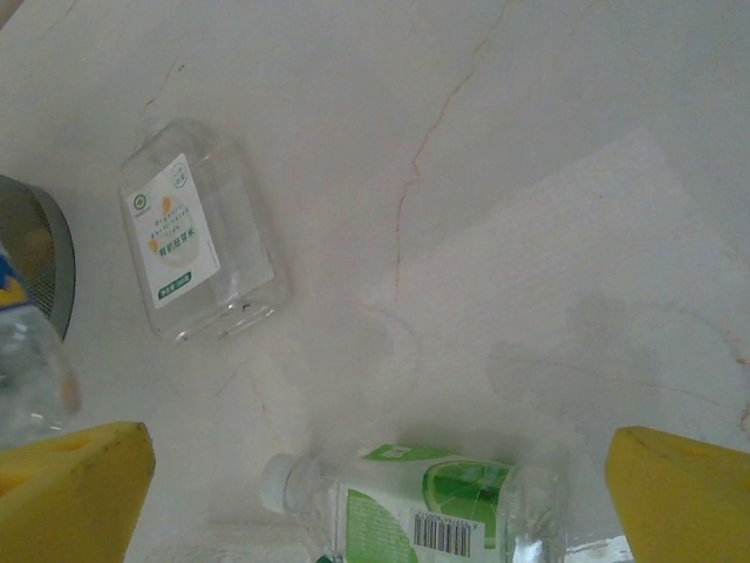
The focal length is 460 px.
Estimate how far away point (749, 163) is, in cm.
21.1
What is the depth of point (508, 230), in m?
0.256
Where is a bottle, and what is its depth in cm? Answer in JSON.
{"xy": [396, 503], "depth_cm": 21.3}
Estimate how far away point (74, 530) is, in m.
0.072
